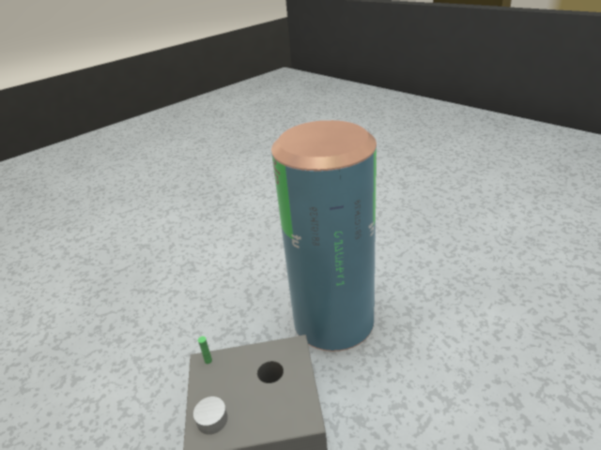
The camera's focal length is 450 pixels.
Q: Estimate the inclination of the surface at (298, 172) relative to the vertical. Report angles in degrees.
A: 1
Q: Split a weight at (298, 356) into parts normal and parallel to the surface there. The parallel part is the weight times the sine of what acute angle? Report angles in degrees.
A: 0
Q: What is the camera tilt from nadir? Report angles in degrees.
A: 56
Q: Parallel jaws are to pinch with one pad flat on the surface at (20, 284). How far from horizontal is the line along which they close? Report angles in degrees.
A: 90
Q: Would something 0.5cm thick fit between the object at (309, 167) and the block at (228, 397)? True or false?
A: True.
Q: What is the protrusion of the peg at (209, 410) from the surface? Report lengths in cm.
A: 0.8
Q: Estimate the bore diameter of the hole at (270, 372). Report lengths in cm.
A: 1.5
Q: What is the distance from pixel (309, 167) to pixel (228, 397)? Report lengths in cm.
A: 12.5
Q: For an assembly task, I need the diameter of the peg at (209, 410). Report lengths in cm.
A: 1.5
